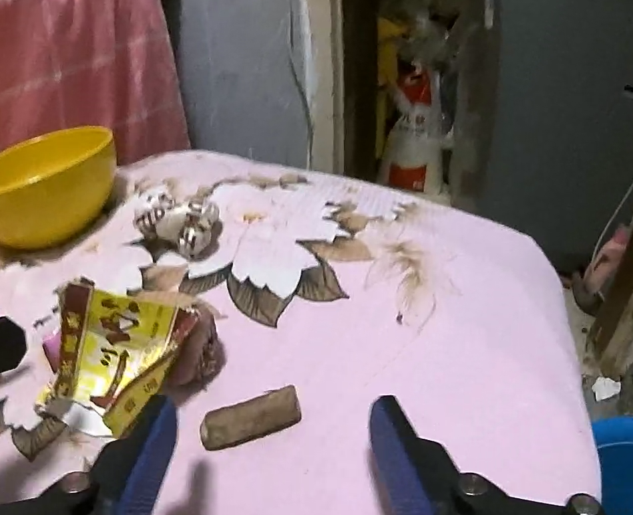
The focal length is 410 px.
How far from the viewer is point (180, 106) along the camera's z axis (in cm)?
59.1

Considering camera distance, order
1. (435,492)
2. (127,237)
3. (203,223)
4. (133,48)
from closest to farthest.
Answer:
(435,492) → (203,223) → (127,237) → (133,48)

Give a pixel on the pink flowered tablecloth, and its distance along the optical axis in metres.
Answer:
(405, 319), 0.180 metres

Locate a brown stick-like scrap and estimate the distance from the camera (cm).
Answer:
(251, 425), 13.9 cm

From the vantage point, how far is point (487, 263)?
222mm

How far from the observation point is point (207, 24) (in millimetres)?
586

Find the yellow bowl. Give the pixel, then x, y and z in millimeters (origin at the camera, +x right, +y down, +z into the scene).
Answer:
(41, 192), at (-183, -49, 231)

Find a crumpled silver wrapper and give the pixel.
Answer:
[181, 222]

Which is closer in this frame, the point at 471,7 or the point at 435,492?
the point at 435,492

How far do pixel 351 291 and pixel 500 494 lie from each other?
0.434 feet

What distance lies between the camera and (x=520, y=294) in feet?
0.667

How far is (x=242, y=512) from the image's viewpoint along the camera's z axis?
0.369 feet

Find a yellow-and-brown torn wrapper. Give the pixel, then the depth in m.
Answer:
(111, 359), 0.150 m

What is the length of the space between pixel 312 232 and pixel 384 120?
1.363 meters

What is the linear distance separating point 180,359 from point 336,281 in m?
0.085

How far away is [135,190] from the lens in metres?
0.306

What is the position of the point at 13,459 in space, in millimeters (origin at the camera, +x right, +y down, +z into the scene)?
(-121, 80, 118)

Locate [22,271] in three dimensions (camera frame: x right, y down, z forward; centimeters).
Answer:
(-21.0, 0.5, 24.1)

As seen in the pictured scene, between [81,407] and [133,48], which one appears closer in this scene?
[81,407]

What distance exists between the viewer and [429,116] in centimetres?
142.4

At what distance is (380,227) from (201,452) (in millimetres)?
158

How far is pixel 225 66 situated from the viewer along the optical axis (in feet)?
2.043
